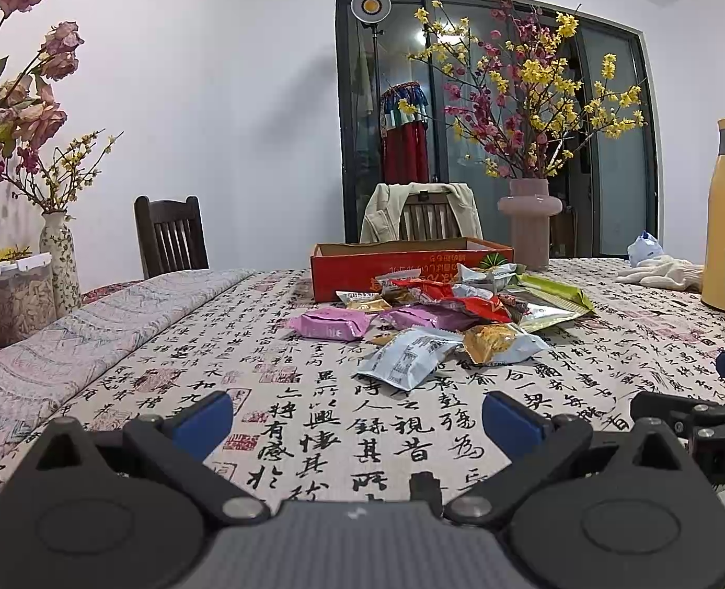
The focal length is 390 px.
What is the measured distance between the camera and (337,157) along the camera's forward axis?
2.099m

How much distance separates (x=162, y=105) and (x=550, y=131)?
1197 mm

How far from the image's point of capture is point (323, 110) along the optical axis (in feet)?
6.703

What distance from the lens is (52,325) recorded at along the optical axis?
0.420 m

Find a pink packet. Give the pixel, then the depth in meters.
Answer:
(331, 323), 0.419 meters

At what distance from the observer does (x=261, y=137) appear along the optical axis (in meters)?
2.006

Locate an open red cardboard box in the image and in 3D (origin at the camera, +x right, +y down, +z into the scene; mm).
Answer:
(406, 265), at (67, -44, 586)

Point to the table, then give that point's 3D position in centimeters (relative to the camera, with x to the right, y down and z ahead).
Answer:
(312,421), at (-3.4, 8.8, 26.0)

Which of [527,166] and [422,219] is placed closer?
[527,166]

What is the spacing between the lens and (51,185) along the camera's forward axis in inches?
19.64

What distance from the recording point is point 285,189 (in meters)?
2.080

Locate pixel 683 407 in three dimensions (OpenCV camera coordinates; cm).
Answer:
(14.1, 4.9, 12.3)

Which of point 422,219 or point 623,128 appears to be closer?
point 623,128

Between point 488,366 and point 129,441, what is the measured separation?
1.015ft

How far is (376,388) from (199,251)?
4.035 feet

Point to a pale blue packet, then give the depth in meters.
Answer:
(410, 355), 0.310 meters

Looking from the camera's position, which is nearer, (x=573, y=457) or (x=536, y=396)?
(x=573, y=457)

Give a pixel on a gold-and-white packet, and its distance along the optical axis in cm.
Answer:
[502,344], 32.9 cm

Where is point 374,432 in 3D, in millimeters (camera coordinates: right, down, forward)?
(8, 89, 241)

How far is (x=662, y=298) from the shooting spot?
51.7cm

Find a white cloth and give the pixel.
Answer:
(662,269)

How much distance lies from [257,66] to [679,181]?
3.009 metres

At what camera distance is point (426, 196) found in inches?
62.50
